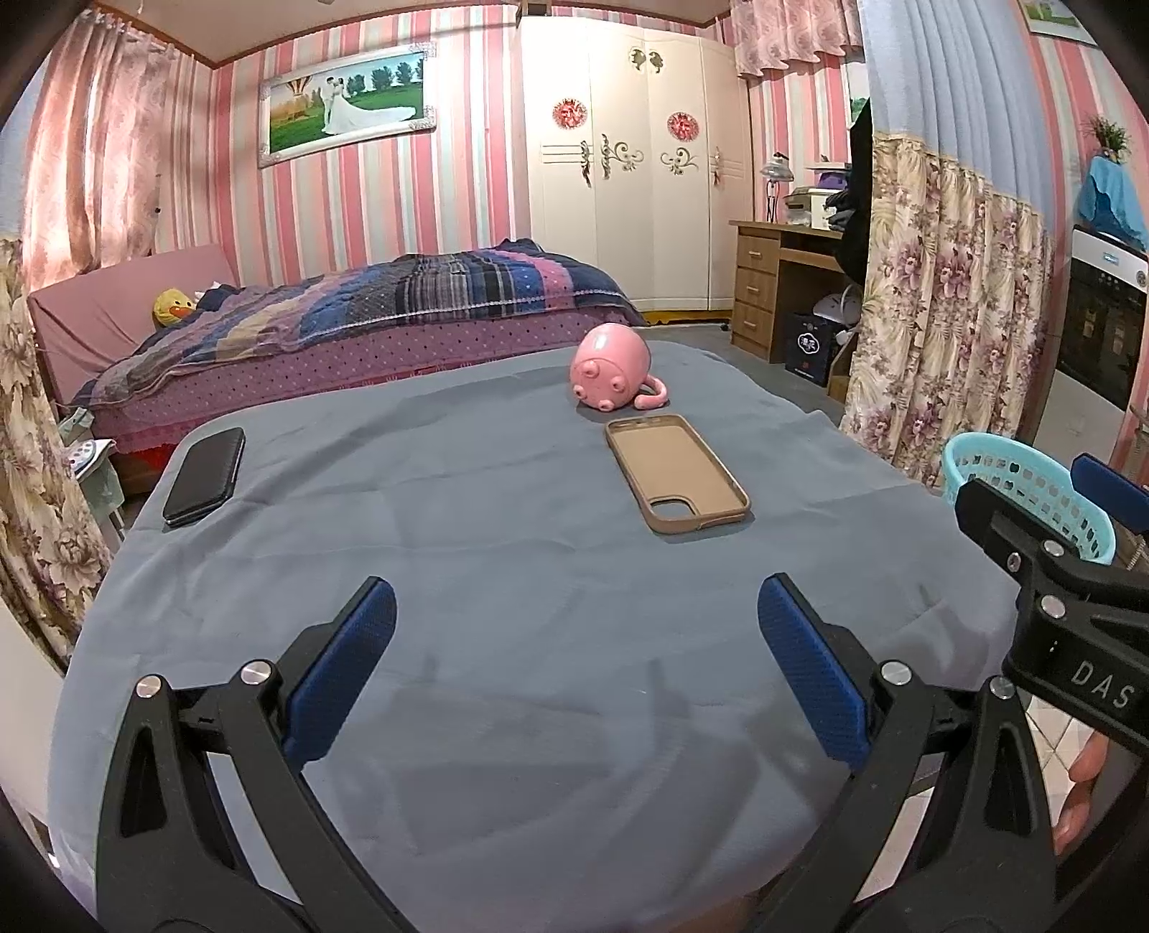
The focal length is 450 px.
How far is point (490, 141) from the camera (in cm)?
251.4
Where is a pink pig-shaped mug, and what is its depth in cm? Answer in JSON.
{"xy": [612, 357], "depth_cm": 42.1}
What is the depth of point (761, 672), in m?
0.18
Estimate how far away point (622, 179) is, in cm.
234.4
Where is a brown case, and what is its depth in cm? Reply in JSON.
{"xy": [664, 458], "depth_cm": 35.4}
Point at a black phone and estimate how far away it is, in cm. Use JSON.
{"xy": [205, 481], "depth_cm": 31.7}
